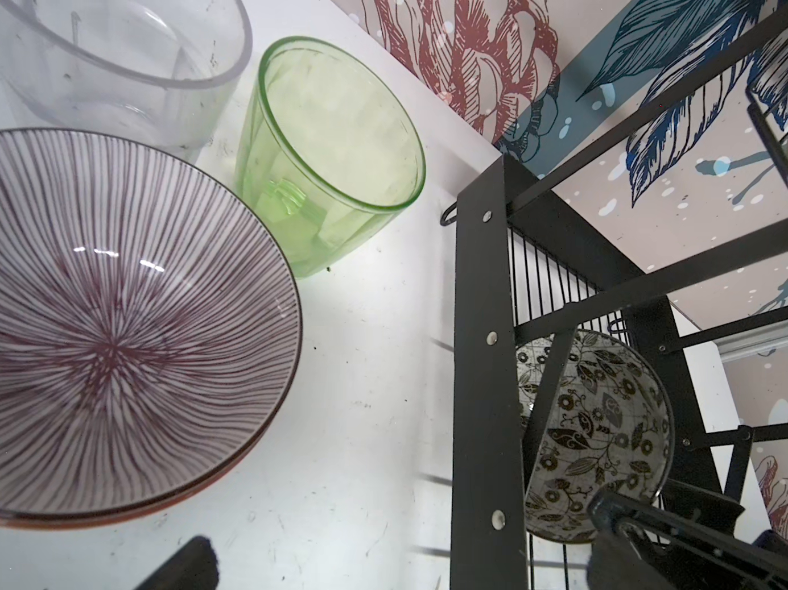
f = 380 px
Can you confirm the jaws are lined up with the striped bowl at x=62, y=330 to within 5cm?
1. Yes 2. No
Answer: 2.
How far in front of the tool tip does the striped bowl at x=62, y=330 sit along the tool axis, ignoring sideways offset?
1. 3.0cm 2. 2.1cm 3. 6.3cm 4. 4.4cm
Answer: 3.
